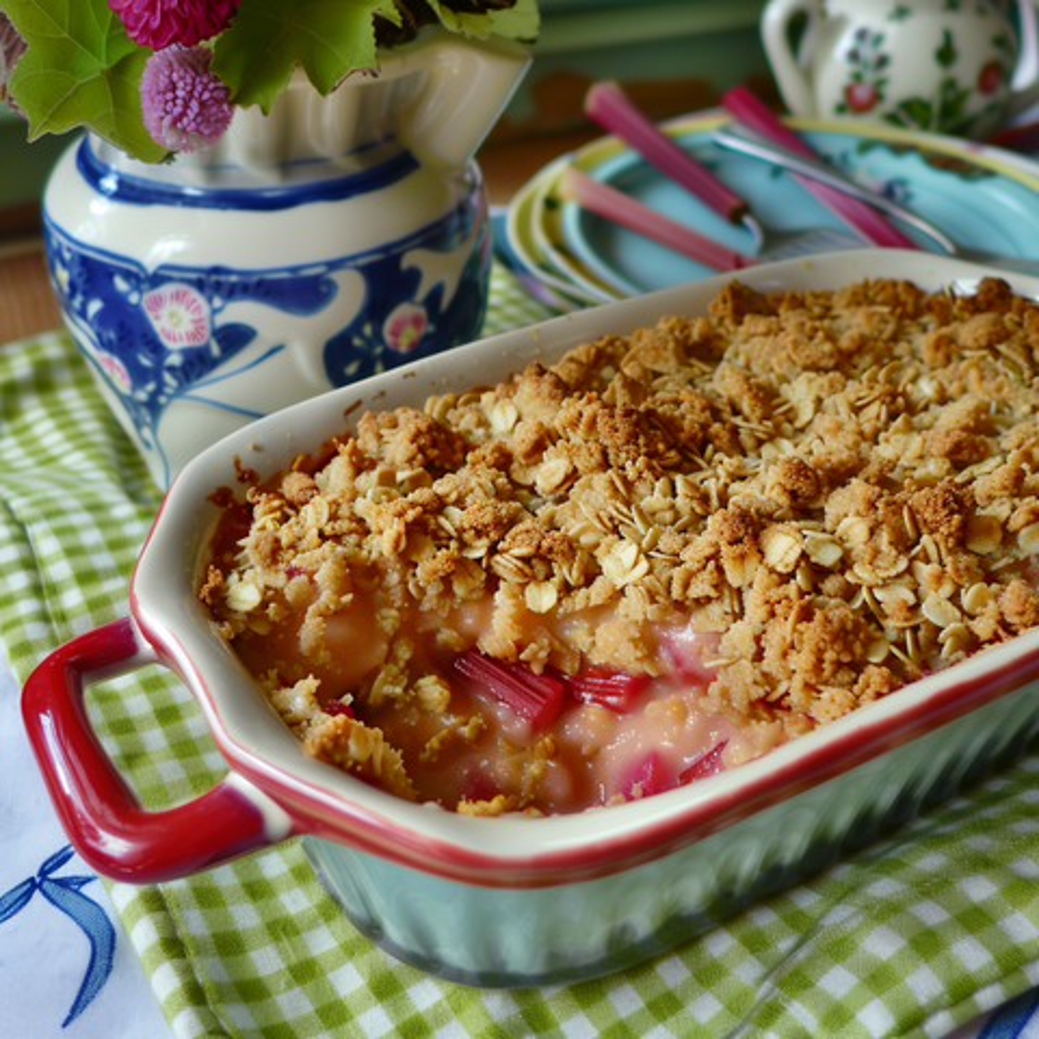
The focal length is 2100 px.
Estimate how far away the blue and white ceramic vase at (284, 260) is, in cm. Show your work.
Endpoints: (42, 208), (529, 64)
Physical span: about 16.6 cm
Apparent span = sqrt((529 - 42)^2 + (208 - 64)^2) = 508 px
Depth = focal length * physical span / apparent span = 2100 * 16.6 / 508 = 68.6 cm
